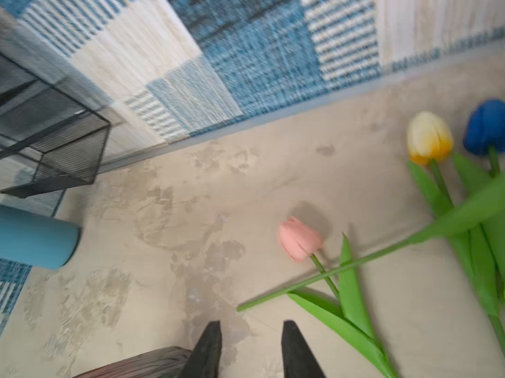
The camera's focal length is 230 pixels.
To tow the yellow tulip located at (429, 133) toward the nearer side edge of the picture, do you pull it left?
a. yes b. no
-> b.
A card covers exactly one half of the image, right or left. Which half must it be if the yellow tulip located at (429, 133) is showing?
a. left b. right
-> a.
